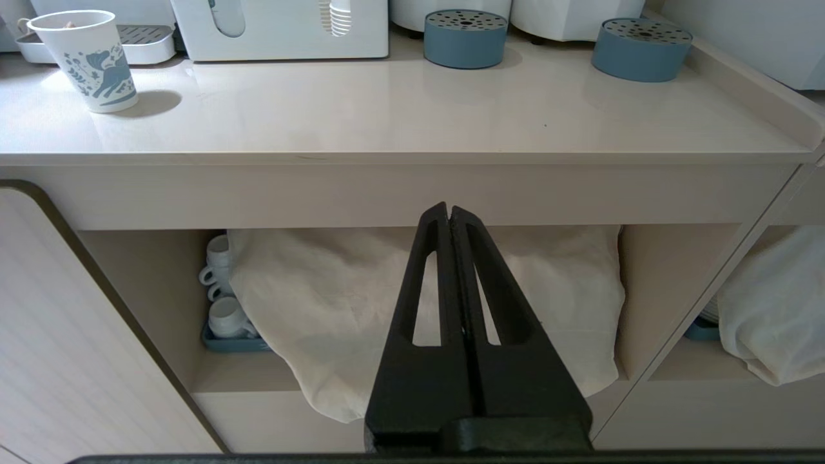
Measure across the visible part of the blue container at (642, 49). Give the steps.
True size ≈ 11.4 cm
Opposite edges: (597, 40), (684, 59)
Size in pixels = √((684 - 597)² + (59 - 40)²) = 89 px
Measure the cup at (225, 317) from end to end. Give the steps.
True size ≈ 8.0 cm
Opposite edges: (215, 301), (238, 338)
Size in pixels = √((238 - 215)² + (338 - 301)²) = 44 px
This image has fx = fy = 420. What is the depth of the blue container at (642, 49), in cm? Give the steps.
Depth = focal length × true size / size in pixels = 420 × 11.4 / 89 = 53.8 cm
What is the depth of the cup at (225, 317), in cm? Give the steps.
Depth = focal length × true size / size in pixels = 420 × 8.0 / 44 = 76.4 cm
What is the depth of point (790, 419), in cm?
90.8
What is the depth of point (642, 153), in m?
0.429
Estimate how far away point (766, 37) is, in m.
0.557
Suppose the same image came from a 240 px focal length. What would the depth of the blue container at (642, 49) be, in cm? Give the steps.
Depth = focal length × true size / size in pixels = 240 × 11.4 / 89 = 30.7 cm
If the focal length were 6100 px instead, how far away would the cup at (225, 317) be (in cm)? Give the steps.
Depth = focal length × true size / size in pixels = 6100 × 8.0 / 44 = 1109.1 cm
